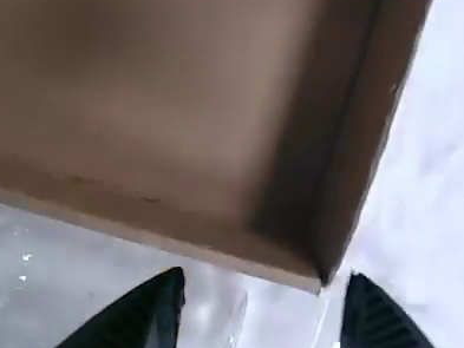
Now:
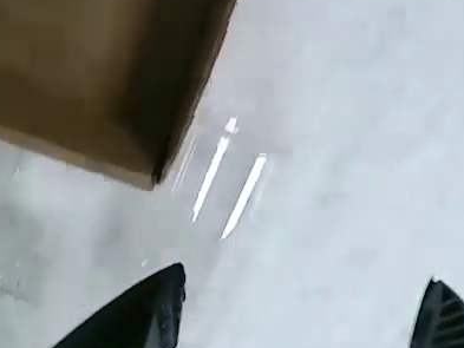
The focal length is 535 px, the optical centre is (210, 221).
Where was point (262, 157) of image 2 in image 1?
out of view
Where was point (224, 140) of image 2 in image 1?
out of view
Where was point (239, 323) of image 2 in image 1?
out of view
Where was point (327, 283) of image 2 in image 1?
out of view
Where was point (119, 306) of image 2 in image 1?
on the gripper
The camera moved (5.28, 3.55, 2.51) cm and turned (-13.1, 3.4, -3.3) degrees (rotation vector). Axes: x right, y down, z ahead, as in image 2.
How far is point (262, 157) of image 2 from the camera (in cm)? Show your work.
In image 1: out of view, so can't triangulate
Estimated depth ≈ 20.4 cm
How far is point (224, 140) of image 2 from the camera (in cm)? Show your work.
In image 1: out of view, so can't triangulate
Estimated depth ≈ 20.2 cm
